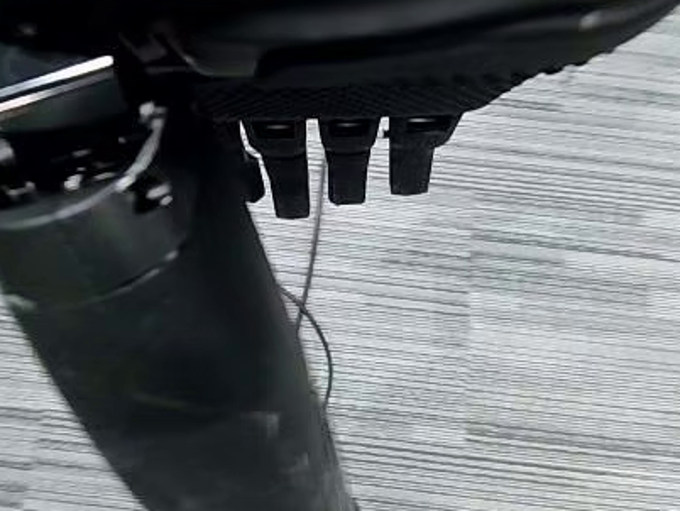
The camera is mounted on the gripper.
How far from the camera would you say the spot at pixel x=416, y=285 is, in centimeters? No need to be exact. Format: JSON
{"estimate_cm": 69}
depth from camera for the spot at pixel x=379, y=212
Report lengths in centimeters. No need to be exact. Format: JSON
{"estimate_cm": 70}
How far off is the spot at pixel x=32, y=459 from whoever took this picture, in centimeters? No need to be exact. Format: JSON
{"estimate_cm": 58}
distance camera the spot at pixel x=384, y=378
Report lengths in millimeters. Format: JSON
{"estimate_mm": 661}
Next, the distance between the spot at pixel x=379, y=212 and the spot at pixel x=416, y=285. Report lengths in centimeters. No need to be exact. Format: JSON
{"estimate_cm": 11}
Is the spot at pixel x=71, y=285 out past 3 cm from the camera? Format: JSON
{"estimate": true}
